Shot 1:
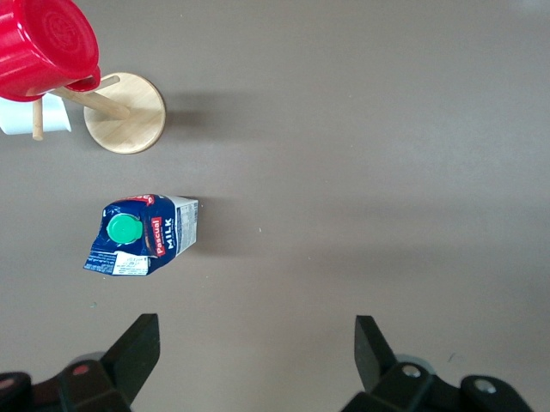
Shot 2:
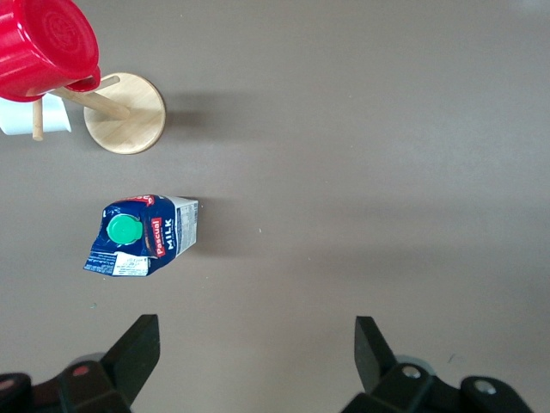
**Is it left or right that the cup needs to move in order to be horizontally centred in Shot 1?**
Right

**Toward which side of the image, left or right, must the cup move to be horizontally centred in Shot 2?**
Right

